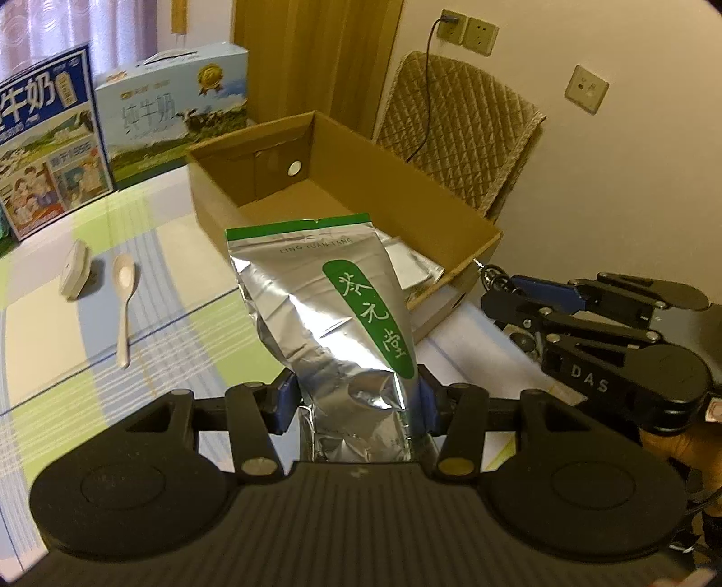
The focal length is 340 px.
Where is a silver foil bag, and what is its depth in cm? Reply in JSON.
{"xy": [319, 284], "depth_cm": 13.5}
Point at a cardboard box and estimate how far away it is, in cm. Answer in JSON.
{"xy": [171, 100], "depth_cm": 43.1}
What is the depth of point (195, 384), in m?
0.315
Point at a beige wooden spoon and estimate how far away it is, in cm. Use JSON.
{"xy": [124, 267], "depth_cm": 36.9}
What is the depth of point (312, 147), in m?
0.509
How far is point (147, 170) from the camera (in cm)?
49.1
